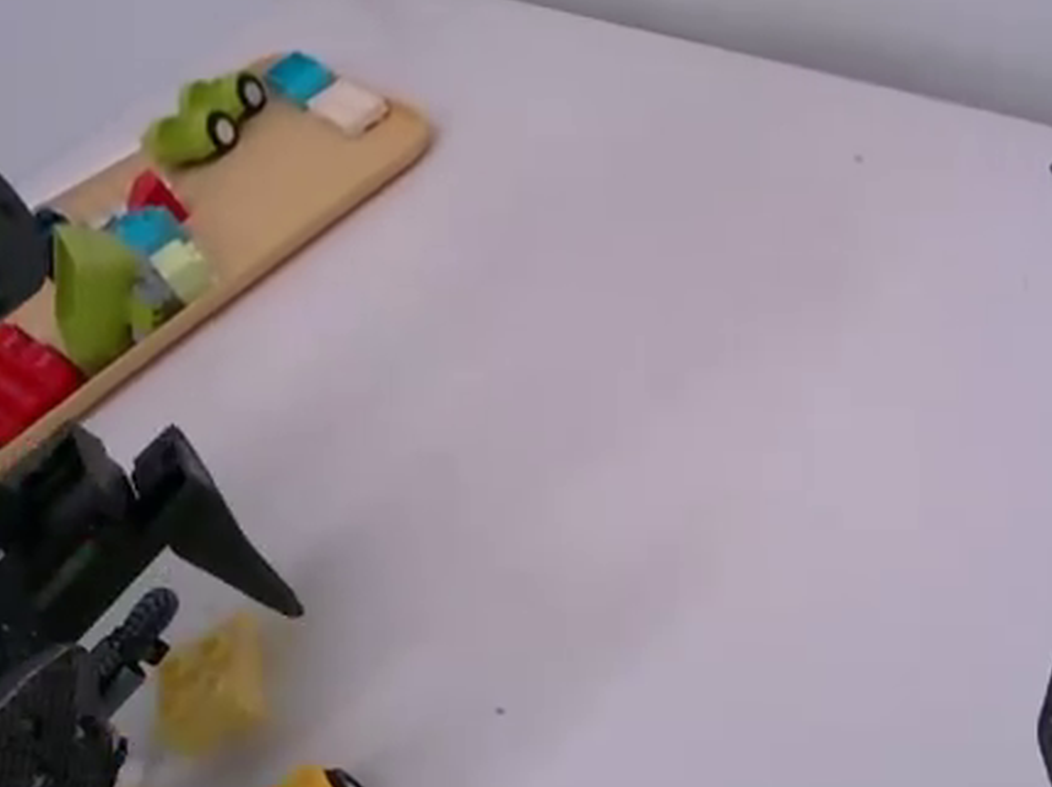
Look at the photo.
> What width must the gripper clear to close on the block at x=214, y=687 in meters?
about 0.040 m
